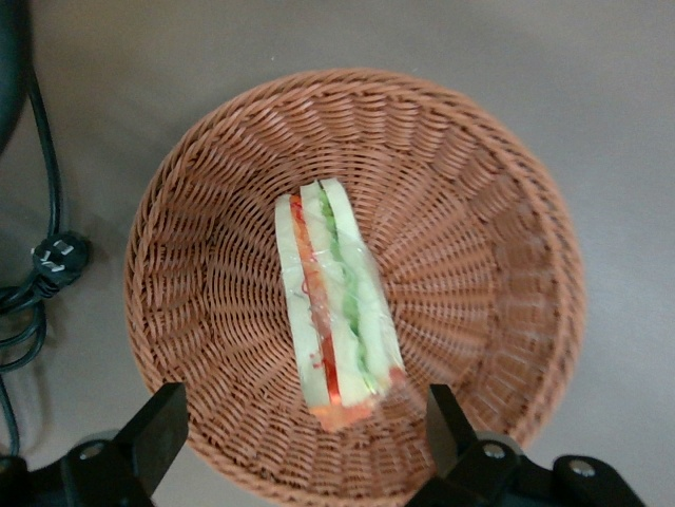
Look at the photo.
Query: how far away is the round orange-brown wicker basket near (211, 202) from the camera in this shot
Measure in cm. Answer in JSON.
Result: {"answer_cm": 29.3}
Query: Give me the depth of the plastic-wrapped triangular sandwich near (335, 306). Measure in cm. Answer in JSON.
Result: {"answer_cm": 22.5}
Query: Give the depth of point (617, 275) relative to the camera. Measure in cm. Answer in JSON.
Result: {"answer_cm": 28.9}
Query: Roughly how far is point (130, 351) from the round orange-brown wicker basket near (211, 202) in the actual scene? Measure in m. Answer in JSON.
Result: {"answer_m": 0.151}
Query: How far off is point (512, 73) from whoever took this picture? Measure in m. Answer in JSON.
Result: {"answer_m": 0.279}
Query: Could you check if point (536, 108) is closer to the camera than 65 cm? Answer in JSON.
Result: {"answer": true}
